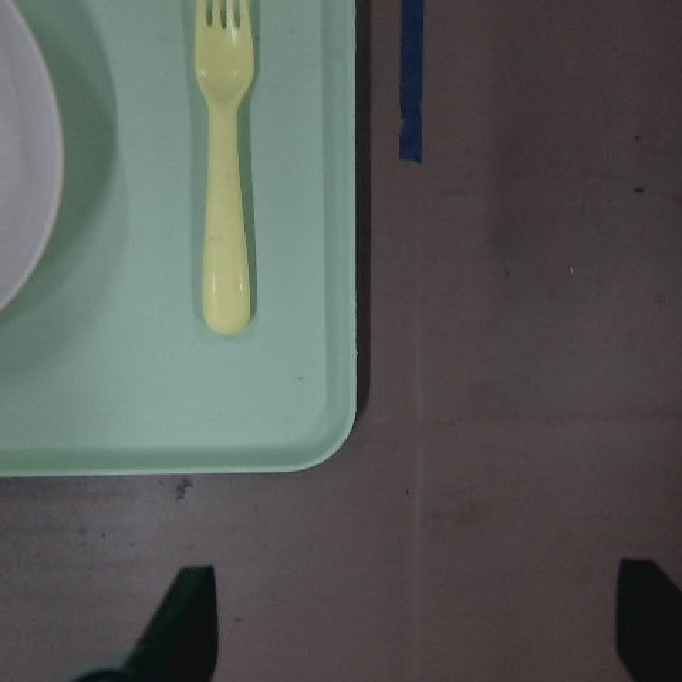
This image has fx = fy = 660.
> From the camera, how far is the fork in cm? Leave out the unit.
28.7
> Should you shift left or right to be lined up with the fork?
left
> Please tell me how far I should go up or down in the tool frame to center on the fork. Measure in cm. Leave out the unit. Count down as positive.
-17.7
